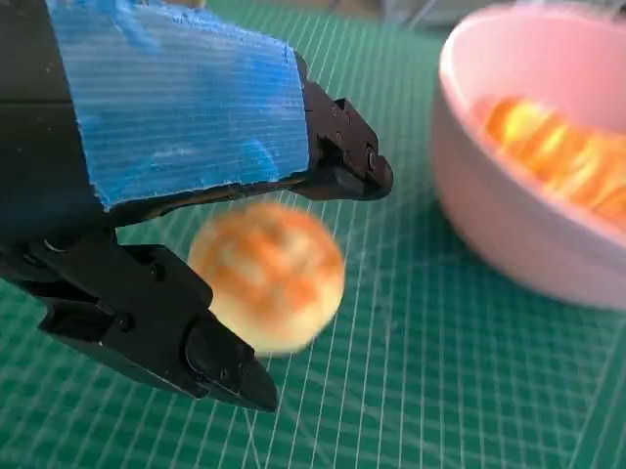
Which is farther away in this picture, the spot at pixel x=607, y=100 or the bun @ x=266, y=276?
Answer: The spot at pixel x=607, y=100
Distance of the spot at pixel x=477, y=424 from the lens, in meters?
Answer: 0.179 m
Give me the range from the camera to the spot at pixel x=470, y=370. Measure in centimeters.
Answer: 19.4 cm
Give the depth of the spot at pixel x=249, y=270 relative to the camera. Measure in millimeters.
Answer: 159 mm
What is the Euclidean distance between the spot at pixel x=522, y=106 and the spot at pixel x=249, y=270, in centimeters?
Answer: 19.3 cm
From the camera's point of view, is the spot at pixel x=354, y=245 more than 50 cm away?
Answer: No
